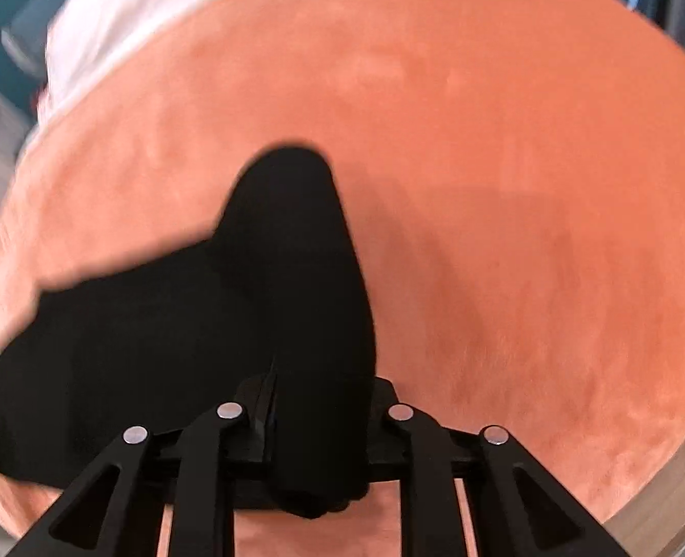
Guess how far the surface at (148, 451) is from the lens. Reply in plain English. The picture puts the surface at (148, 451) at a depth of 6.1 cm.
how far behind the surface at (523, 362), depth-wise, is the surface at (197, 127)? Reply in plain English. Taking the surface at (523, 362) as the reference, the surface at (197, 127) is farther away by 14.5 cm.
Which sits further from the lens, the surface at (570, 356) or the surface at (451, 218)? Reply in plain English. Of the surface at (451, 218) and the surface at (570, 356), the more distant from the viewpoint is the surface at (451, 218).
Can you tell how far the surface at (548, 304) is from the camera? Reply in plain English. The camera sees the surface at (548, 304) at a depth of 15.5 cm.
Based on this photo, what's the distance between the surface at (570, 356) and the surface at (148, 451)? Reply in plain English. The direct distance between the surface at (570, 356) and the surface at (148, 451) works out to 19.7 cm.
Is the separation between the surface at (579, 304) and the camera under 8 cm? Return a boolean. false
Between the surface at (451, 218) and the surface at (523, 362), what's the distance? Reply in plain English. Measured in 3D, the distance from the surface at (451, 218) to the surface at (523, 362) is 9.7 cm.
